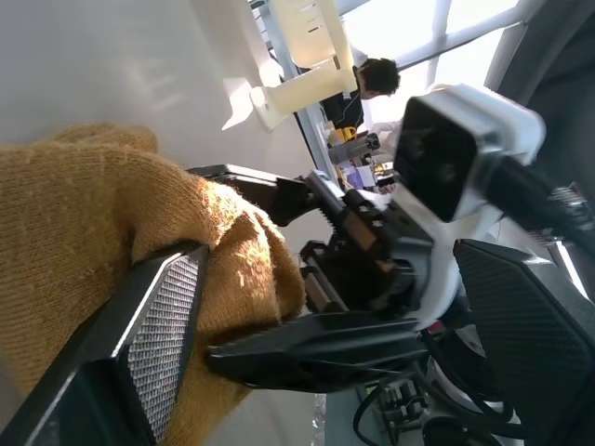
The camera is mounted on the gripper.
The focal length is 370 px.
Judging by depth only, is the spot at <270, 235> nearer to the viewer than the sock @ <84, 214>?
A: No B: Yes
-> A
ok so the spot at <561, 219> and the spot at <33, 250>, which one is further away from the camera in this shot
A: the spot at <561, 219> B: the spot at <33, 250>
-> A
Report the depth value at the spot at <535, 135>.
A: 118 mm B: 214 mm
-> A
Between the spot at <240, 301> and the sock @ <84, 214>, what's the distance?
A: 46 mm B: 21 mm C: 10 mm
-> A
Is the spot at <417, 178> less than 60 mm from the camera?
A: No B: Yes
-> A
